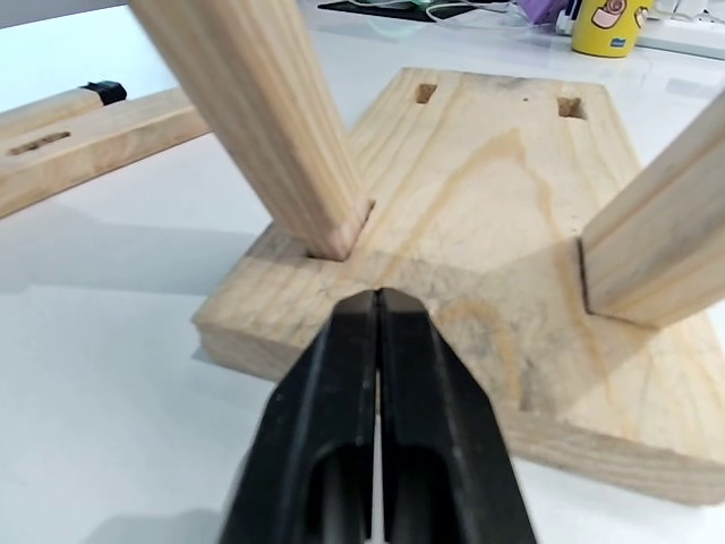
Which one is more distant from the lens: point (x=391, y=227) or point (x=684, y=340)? point (x=391, y=227)
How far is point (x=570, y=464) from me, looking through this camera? about 3.5 in
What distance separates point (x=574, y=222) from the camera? about 4.9 in
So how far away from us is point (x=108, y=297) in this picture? about 5.0 in
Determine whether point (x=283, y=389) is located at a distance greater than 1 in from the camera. yes
